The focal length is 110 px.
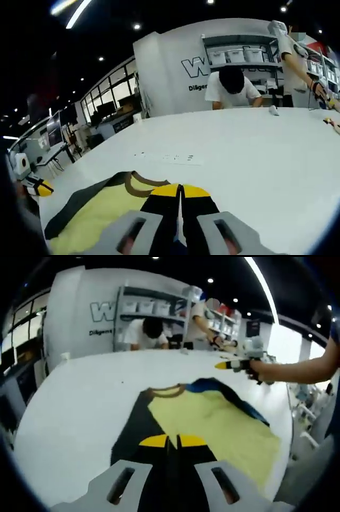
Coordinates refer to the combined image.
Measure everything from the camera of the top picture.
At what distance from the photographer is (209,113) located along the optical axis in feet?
2.170

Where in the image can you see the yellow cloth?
[100,217]

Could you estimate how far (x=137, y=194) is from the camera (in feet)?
0.679

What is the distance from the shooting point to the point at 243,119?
0.491 meters

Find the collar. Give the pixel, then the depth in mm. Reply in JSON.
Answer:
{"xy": [138, 187], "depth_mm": 227}

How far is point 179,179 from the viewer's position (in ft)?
0.788

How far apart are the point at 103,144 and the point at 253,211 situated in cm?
69.5

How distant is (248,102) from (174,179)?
2.983ft

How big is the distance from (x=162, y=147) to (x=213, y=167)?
199mm

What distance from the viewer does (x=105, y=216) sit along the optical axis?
0.472 feet

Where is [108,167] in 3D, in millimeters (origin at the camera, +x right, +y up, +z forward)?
(-237, -124, 328)

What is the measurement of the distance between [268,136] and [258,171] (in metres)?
0.189

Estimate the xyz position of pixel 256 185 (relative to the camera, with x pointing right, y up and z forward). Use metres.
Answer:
(0.163, -0.109, 0.164)

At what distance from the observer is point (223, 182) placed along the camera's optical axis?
0.663ft

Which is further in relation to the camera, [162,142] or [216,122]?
[216,122]

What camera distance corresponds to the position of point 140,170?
292mm

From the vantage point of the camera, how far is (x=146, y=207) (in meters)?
0.065

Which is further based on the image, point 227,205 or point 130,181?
point 130,181

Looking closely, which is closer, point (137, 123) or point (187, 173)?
point (187, 173)
